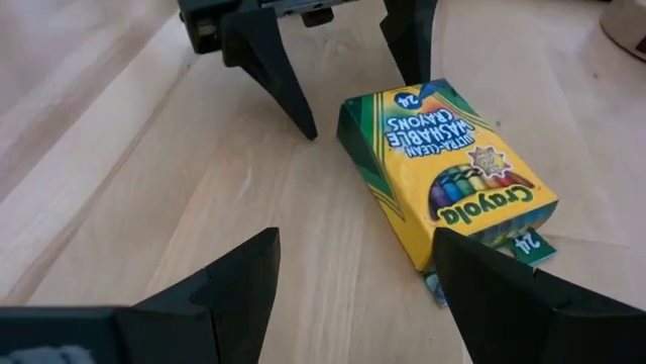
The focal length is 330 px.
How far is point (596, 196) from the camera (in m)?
0.19
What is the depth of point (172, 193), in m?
0.17
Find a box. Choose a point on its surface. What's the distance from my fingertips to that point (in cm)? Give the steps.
Where the fingertips would meet: pixel (356, 240), depth ≈ 10.9 cm
Box: pixel (449, 180), depth ≈ 15.4 cm
Ahead = object depth − fingertip depth = 15.4 − 10.9 = 4.5 cm
Right of the fingertips ≈ 4.8 cm
Down from the fingertips ≈ -2.0 cm
Total distance = √(ahead² + right² + down²) = √(4.5² + 4.8² + (-2.0)²) = 6.9 cm
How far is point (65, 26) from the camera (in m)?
0.27
